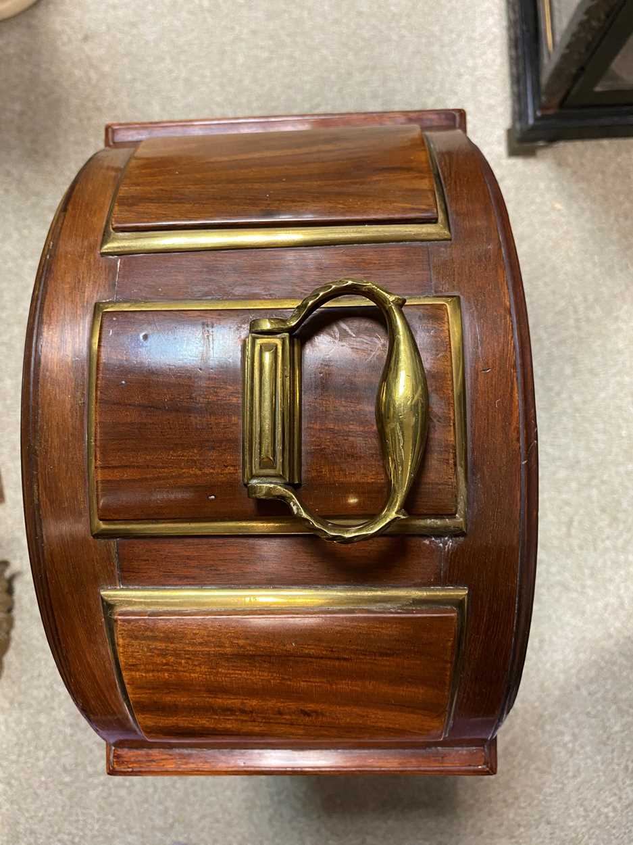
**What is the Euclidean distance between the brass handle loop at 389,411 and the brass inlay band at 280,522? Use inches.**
About 2.7 inches

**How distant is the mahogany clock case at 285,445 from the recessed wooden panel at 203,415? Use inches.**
About 1.5 inches

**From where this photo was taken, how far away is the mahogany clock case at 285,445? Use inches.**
About 14.0 inches

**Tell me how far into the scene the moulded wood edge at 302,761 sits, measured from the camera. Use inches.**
About 17.0 inches

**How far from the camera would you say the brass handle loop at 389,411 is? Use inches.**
About 13.7 inches

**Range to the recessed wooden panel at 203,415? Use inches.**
About 14.6 inches

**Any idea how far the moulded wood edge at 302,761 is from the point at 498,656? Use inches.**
About 4.6 inches

